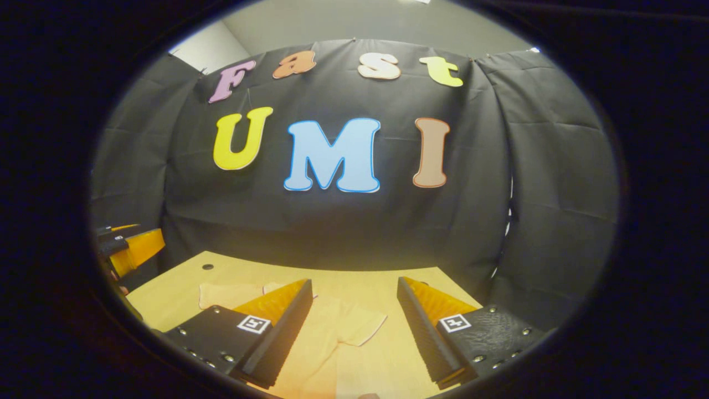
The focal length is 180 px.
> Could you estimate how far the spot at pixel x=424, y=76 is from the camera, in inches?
around 21.0in
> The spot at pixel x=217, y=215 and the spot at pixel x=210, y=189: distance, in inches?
around 5.2in
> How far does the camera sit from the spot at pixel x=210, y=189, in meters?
around 0.562m
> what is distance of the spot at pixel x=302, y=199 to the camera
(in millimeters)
around 598mm
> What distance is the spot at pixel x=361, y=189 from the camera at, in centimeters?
around 59.5cm
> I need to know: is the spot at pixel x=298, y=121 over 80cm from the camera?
nope
